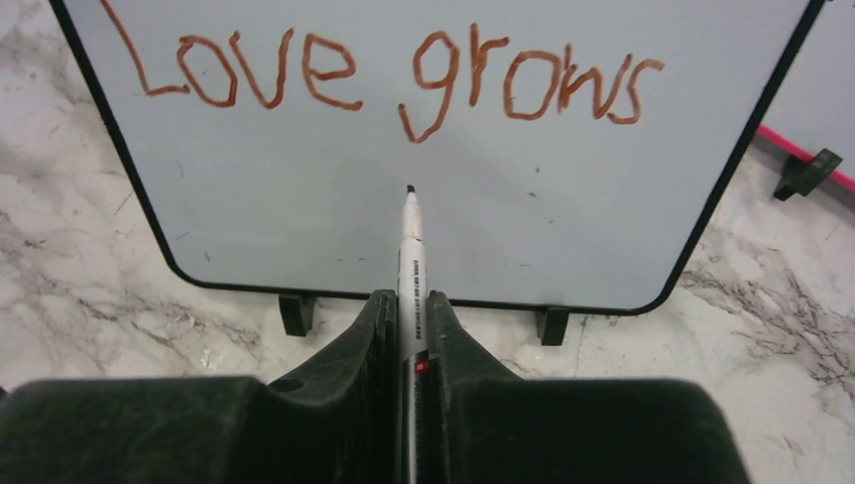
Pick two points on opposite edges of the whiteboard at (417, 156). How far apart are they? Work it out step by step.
Real span ≈ 29.6 cm
Edges: (121, 156), (739, 156)
Apparent span = 739 - 121 = 618 px
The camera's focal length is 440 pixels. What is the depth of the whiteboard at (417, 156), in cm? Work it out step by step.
Distance from the camera = focal length × real span / apparent span = 440 × 29.6 / 618 = 21.1 cm
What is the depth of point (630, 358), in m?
0.284
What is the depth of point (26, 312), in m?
0.286
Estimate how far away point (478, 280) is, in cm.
25.4
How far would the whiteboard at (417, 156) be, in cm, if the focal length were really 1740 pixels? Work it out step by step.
Distance from the camera = focal length × real span / apparent span = 1740 × 29.6 / 618 = 83.3 cm
